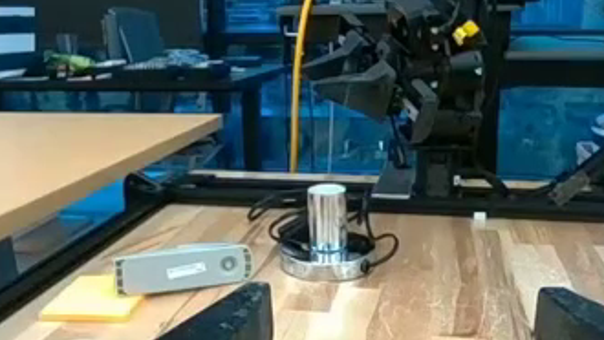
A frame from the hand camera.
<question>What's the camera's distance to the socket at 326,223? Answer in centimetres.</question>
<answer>58.7 centimeters.</answer>
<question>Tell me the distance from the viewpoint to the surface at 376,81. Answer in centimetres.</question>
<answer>59.2 centimeters.</answer>
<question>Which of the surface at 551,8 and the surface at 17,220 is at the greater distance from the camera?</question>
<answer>The surface at 551,8.</answer>
